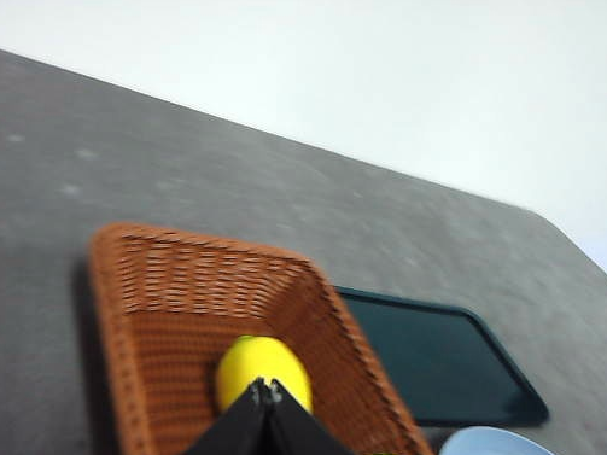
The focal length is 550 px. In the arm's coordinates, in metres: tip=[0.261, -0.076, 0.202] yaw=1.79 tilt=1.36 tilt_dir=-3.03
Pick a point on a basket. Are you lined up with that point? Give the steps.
Basket: pixel (215, 336)
Spot straight below the gripper: below the image
Offset right in the image ~ 0.035 m
Offset up in the image ~ 0.234 m
Image right, in the arm's axes = (cos(yaw), sin(yaw)) = (cos(1.79), sin(1.79)) = (-0.217, 0.976)
Image up, in the arm's axes = (-sin(yaw), cos(yaw)) = (-0.976, -0.217)
Move = offset right * image right + offset up * image up = 0.035 * (-0.217, 0.976) + 0.234 * (-0.976, -0.217) = (-0.236, -0.017) m
Goal = tip + move = (0.261, -0.076) + (-0.236, -0.017) = (0.025, -0.093) m
Distance to move = sqrt((-0.236)**2 + (-0.017)**2) = 0.237 m
Lined up (within 0.02 m)? 0.237 >= 0.02, so no
